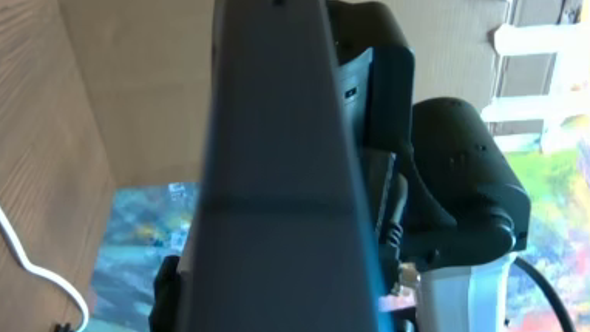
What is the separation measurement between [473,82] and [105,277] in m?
0.875

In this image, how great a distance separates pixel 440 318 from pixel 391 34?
213mm

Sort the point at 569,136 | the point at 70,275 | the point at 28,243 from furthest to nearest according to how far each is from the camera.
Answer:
the point at 569,136 → the point at 70,275 → the point at 28,243

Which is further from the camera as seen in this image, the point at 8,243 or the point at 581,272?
the point at 581,272

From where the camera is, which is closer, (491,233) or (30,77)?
(491,233)

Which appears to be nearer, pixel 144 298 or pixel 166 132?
pixel 166 132

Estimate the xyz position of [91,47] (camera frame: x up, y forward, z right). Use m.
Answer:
(0.202, 0.824, -0.346)

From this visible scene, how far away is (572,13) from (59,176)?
34.64 inches

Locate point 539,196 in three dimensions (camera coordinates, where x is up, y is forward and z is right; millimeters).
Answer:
(-69, 1162, 527)

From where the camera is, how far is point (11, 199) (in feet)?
1.756

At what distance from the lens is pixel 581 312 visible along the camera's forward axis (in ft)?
4.671

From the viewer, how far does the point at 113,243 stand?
3.490 feet

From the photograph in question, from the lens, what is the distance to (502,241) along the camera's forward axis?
0.847 feet

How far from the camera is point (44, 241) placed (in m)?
0.602

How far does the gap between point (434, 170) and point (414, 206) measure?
0.024 meters

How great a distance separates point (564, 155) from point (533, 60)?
0.250 metres

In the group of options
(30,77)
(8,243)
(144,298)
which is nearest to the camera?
(8,243)

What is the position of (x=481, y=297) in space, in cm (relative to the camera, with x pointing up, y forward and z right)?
(-8.5, 33.5, 11.8)

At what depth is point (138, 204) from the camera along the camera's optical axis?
102.3 centimetres

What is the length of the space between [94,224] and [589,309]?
130.7 cm

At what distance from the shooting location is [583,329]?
57.97 inches

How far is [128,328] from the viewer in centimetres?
120.8

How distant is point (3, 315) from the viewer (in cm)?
48.5
